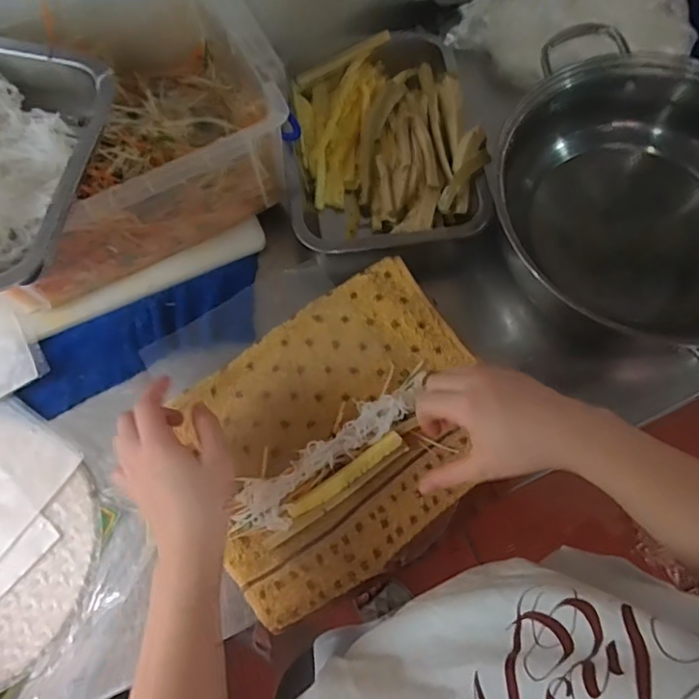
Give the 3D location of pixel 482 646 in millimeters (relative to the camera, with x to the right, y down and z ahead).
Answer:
(77, 171, 320)

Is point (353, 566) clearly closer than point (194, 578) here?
No

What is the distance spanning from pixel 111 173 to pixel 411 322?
0.29 metres

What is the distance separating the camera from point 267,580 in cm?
45.0

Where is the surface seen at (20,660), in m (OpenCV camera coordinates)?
(-0.253, 0.240, 0.428)

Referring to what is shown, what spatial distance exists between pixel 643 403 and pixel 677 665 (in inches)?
13.86

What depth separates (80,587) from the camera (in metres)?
0.45

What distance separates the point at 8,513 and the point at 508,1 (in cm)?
66.5

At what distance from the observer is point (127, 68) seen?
1.751 ft

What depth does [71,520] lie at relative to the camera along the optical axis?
46.5cm

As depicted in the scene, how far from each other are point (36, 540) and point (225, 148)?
1.165 feet

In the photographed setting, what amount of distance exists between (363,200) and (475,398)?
266mm

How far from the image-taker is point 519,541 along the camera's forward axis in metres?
1.22

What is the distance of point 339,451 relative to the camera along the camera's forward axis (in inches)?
18.48

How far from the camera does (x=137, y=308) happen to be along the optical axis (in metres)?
0.53

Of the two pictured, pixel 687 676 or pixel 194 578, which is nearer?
pixel 687 676

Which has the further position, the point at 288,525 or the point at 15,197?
the point at 288,525

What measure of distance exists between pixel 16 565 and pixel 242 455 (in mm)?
199

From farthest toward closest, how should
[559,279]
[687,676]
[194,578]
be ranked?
[559,279]
[194,578]
[687,676]

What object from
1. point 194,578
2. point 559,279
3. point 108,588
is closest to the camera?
point 194,578

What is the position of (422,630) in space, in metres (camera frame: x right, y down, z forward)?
(0.048, 0.186, 0.369)

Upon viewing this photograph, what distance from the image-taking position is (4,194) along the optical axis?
0.37 metres

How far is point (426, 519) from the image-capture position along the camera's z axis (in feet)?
1.53
